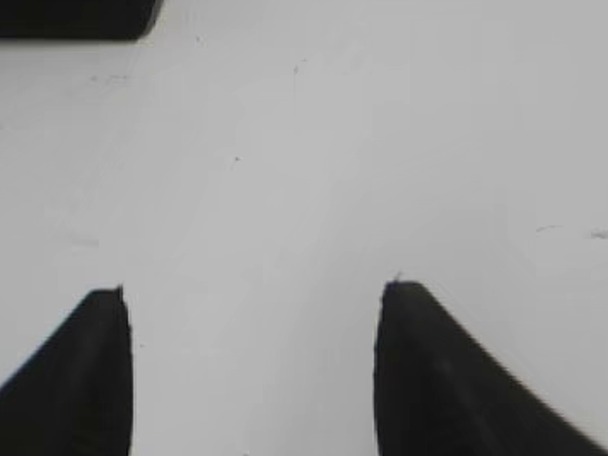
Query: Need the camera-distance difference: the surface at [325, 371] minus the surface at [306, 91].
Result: -3.1 in
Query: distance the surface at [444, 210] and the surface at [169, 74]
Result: 6.2 in
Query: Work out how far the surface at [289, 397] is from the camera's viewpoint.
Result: 13.5 in
